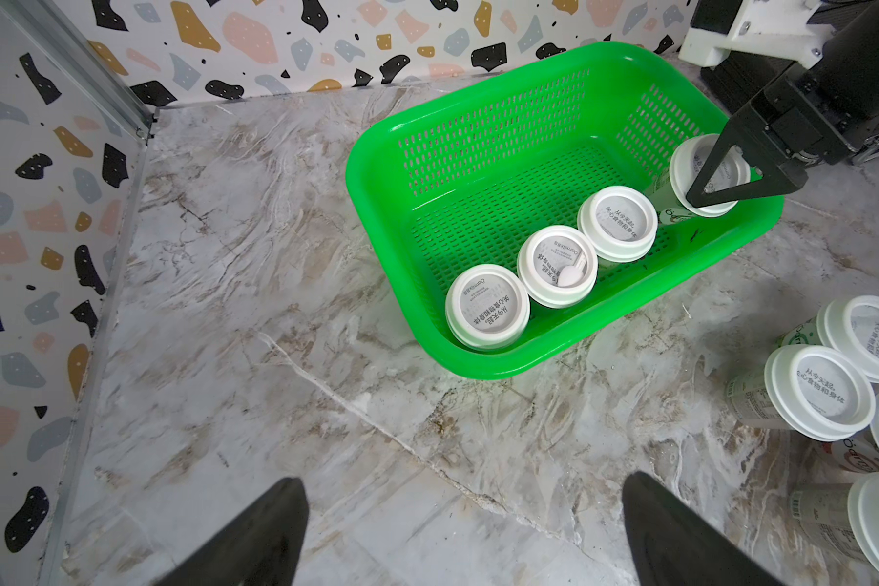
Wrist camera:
> Is the green basket at (483,165) beyond where the jaws end up after a 8 in advance along their pointing direction? Yes or no?
Yes
> quick one: wrist camera frame, up or down for the fingers to point at the green basket at (483,165)
Up
> I want to know how far the yogurt cup at (808,393) is from the camera.
About 10.5 in
> Say whether the arm needs to shift left or right to align with the yogurt cup at (808,393).
Right
